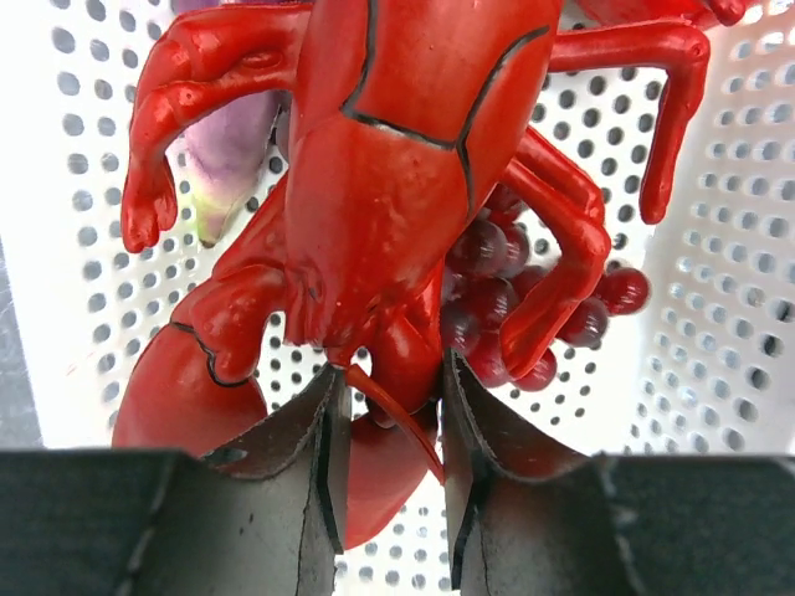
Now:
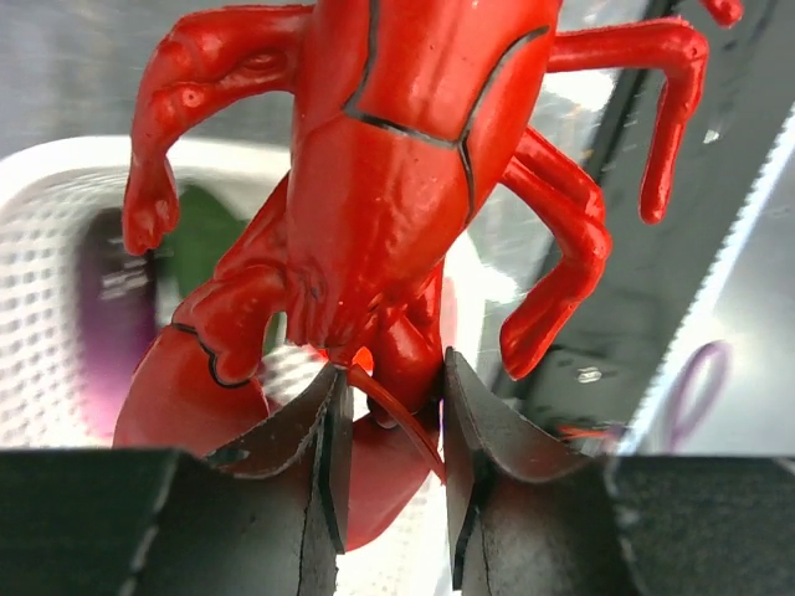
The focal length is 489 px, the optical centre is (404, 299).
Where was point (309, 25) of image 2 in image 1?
moved
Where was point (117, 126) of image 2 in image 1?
out of view
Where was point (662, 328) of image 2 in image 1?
out of view
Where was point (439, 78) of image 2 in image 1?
moved
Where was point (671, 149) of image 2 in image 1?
moved
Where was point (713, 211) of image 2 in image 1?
out of view
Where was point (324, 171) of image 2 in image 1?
moved
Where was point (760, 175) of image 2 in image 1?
out of view
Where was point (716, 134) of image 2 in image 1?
out of view
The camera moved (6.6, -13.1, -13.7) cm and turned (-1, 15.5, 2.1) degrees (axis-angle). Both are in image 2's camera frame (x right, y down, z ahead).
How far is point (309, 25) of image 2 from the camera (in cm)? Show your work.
In image 1: it moved, so can't triangulate
Depth by eye ≈ 10.0 cm
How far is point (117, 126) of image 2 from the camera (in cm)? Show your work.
In image 1: out of view, so can't triangulate
Depth by eye ≈ 27.0 cm
